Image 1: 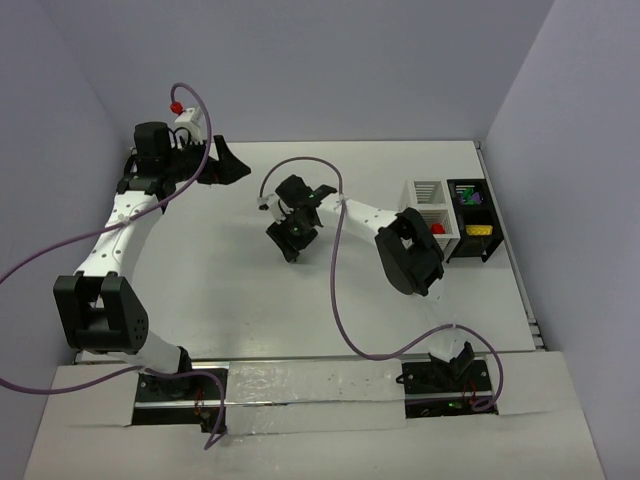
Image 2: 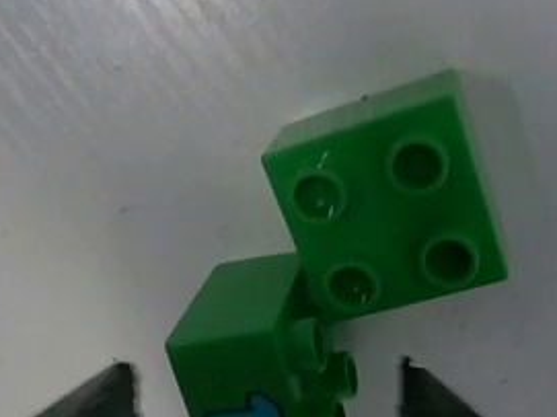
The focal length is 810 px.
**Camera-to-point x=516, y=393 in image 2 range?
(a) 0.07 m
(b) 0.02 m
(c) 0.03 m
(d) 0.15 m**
(d)

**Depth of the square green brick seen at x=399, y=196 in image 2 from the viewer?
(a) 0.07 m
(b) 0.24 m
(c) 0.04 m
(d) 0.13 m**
(d)

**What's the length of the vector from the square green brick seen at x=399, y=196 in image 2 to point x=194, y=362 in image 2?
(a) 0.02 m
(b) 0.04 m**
(b)

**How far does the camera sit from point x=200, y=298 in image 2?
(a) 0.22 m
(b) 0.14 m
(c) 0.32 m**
(b)

